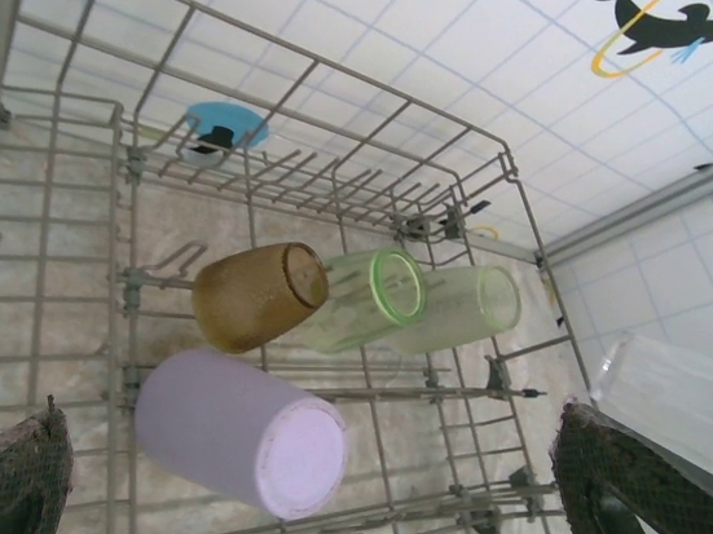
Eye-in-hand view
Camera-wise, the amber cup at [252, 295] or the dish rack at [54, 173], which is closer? the amber cup
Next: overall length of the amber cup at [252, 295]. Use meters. about 0.097 m
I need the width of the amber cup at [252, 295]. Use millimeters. about 63 mm
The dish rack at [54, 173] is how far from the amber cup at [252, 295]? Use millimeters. about 211 mm
